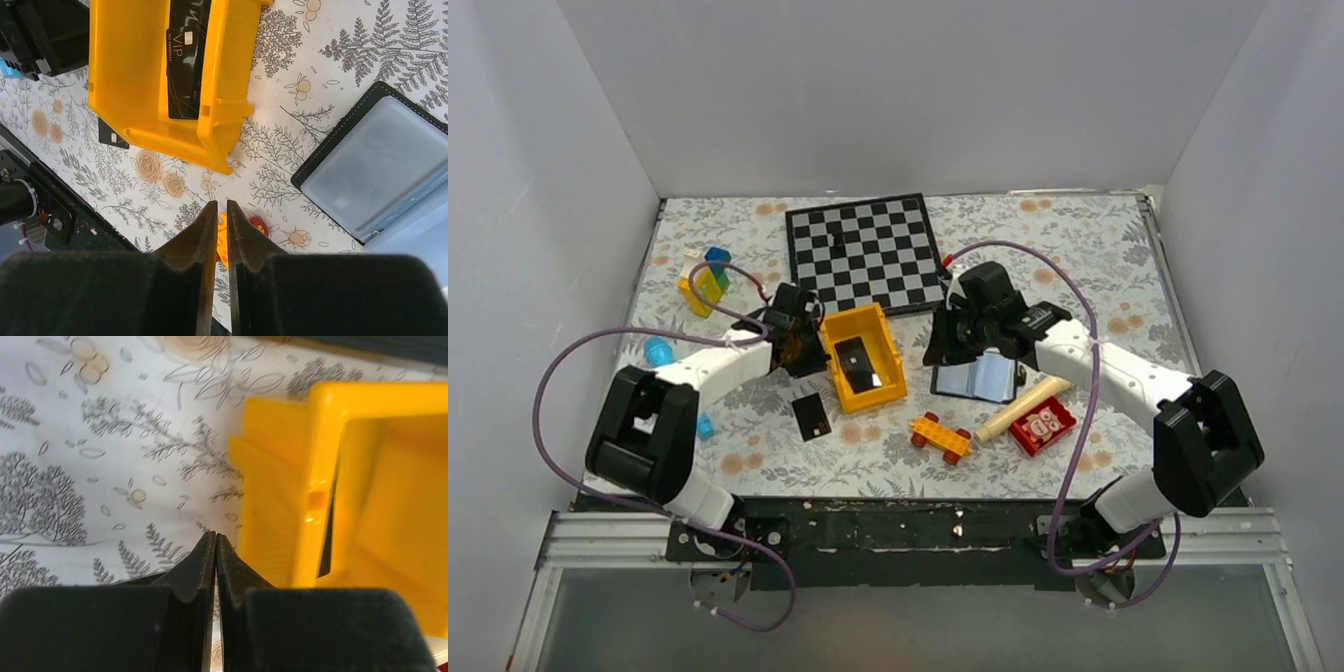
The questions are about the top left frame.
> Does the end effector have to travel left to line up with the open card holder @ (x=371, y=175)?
No
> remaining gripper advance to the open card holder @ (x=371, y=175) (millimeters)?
Roughly 48 millimeters
